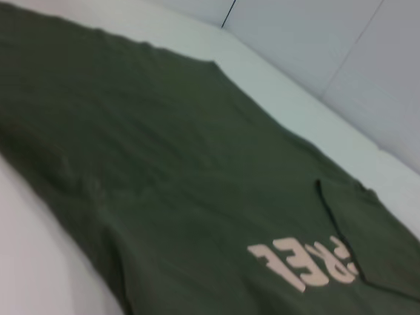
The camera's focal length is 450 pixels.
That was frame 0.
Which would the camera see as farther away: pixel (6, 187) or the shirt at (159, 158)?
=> shirt at (159, 158)
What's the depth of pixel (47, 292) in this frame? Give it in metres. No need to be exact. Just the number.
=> 0.25
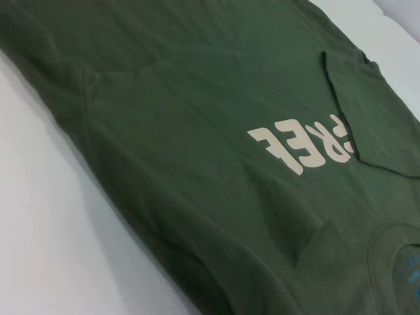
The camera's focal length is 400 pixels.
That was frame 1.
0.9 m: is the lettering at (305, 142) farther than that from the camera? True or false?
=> false
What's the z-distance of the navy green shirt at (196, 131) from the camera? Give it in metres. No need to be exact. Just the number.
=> 0.31
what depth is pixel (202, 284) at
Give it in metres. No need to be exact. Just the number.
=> 0.23
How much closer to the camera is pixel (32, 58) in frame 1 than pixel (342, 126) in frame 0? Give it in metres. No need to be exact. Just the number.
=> 0.69
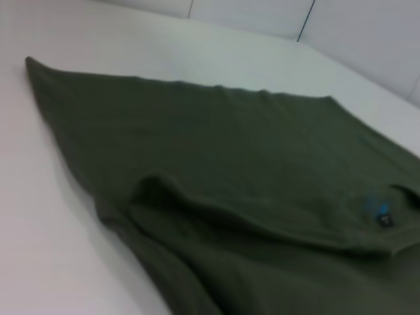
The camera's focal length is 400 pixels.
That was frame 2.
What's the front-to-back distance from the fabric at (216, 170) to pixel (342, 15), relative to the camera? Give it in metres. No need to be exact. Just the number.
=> 0.68
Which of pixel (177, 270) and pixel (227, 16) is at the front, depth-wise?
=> pixel (177, 270)
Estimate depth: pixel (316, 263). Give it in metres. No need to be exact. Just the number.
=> 0.32
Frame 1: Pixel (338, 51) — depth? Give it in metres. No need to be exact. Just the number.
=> 0.55
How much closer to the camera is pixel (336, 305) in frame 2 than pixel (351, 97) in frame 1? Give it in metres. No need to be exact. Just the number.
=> 0.19
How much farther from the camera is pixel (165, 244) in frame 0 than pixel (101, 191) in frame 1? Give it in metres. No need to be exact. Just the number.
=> 0.10
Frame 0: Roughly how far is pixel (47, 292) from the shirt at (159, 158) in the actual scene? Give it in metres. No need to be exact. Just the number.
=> 0.21
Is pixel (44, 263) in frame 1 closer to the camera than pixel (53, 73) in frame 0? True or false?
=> true
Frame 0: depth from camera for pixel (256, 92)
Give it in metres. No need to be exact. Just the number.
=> 0.85
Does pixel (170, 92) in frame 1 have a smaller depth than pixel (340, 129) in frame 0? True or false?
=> true
